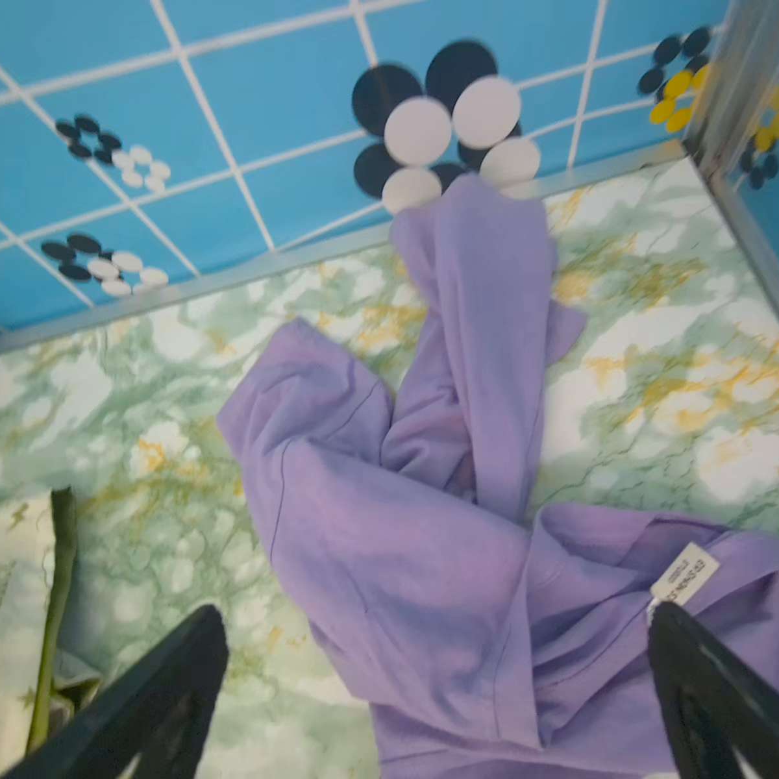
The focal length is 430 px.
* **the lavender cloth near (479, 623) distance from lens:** 0.23 meters.
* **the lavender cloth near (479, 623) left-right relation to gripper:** Right.
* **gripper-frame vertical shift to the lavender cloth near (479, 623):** Down by 0.12 meters.
